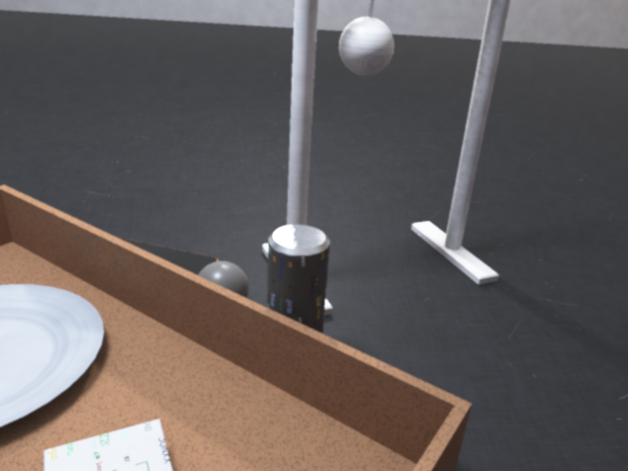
Tell me the distance from the viewpoint to the can at [299, 274].

about 17.7 inches

Depth comparison between the ball at [366, 46] and the surface at [9, 39]: which is farther?

the surface at [9, 39]

The surface at [345, 470] vs the surface at [354, 264], which is nearer the lens?

the surface at [345, 470]

Please tell me whether the surface at [55, 344] or the surface at [191, 253] is farther from the camera.

the surface at [191, 253]

Checking: how far is the surface at [507, 265] from my camera right now?

about 28.1 inches

I want to know how far the surface at [318, 92] is from the camera.

about 62.6 inches

